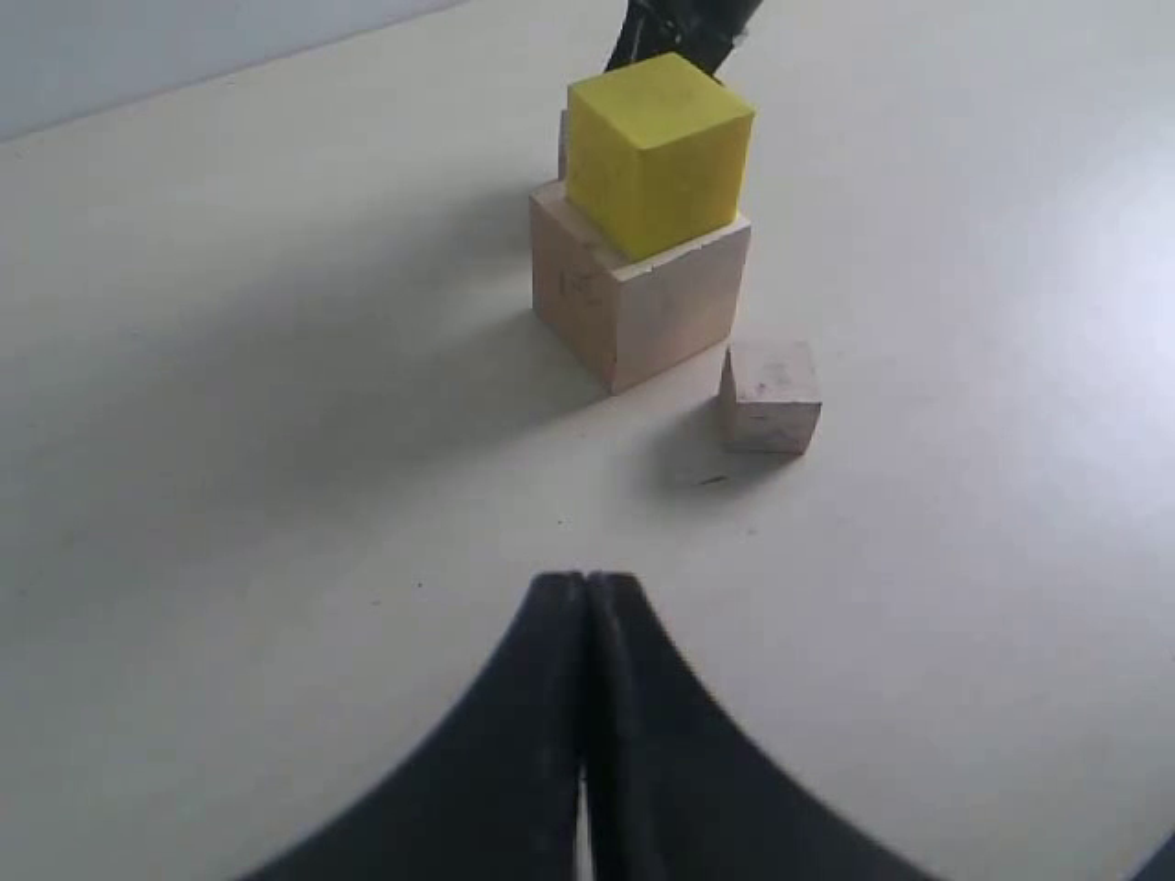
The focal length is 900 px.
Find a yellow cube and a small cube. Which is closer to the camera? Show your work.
Yellow cube: pixel (658, 129), depth ≈ 38.2 cm
Small cube: pixel (768, 395), depth ≈ 42.1 cm
Compare the depths: 38.2 < 42.1
Closer to the camera: yellow cube
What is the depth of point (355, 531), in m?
0.414
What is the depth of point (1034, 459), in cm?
44.8
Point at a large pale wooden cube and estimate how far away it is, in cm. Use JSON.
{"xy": [634, 320], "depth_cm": 43.5}
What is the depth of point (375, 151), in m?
0.609
